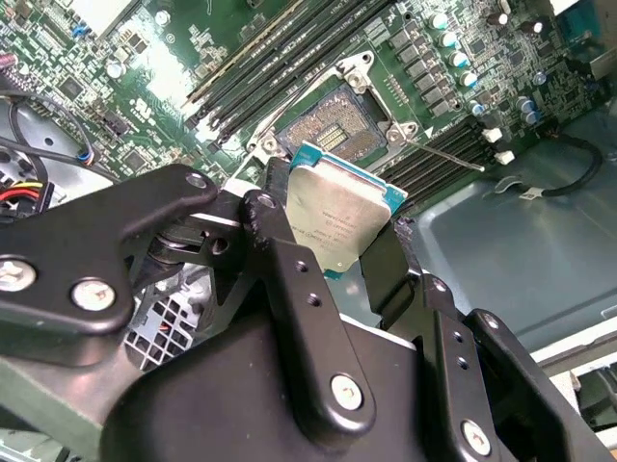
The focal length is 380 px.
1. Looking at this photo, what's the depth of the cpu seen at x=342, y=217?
5.8 in
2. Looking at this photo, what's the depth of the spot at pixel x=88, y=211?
3.0 in
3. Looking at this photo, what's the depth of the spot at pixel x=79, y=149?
10.8 in
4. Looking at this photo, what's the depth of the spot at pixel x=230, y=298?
4.1 in
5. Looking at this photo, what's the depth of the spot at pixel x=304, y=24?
8.8 in
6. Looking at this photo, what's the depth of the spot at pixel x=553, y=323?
7.0 in
